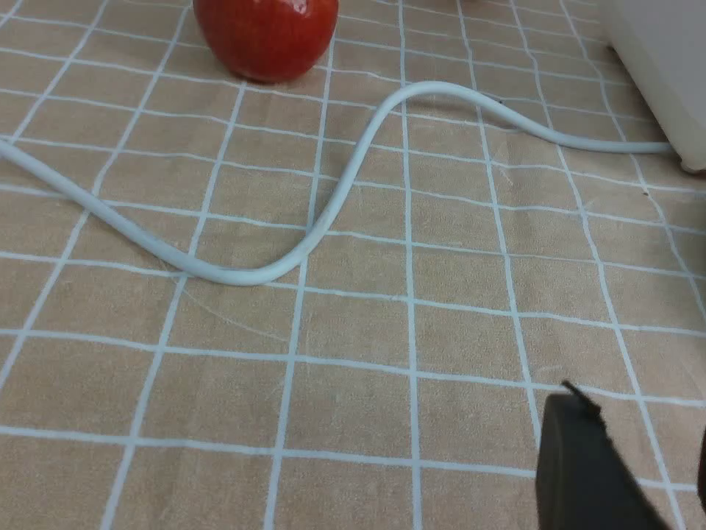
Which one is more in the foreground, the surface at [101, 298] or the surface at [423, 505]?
The surface at [423, 505]
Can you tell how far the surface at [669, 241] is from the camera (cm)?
34.9 centimeters
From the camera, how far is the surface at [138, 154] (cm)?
30.9 centimeters
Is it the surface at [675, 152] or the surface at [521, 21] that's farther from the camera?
The surface at [521, 21]
